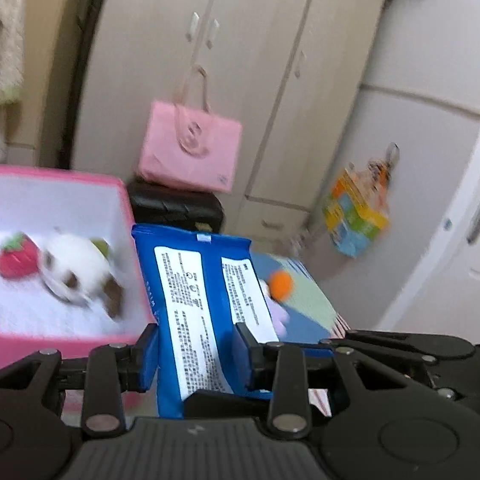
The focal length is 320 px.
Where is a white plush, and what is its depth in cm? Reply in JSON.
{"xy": [73, 267], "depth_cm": 32.4}
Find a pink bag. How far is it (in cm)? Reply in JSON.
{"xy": [191, 148], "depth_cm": 100.2}
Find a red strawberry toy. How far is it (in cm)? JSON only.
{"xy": [18, 257], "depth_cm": 34.2}
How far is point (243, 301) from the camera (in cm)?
17.3
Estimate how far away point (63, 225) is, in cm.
43.6
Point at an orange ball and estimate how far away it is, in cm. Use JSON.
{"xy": [279, 283], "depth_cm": 47.4}
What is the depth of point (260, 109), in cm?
107.8
